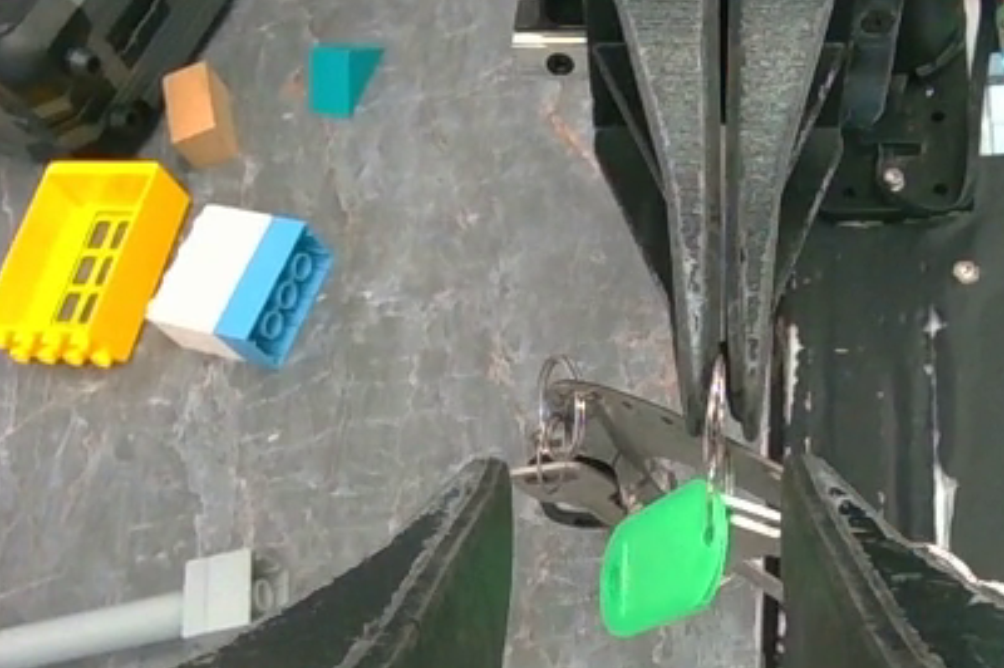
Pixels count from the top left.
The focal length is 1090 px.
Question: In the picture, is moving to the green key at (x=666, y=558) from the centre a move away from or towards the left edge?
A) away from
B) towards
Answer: A

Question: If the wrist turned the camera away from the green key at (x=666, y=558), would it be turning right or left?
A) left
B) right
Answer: A

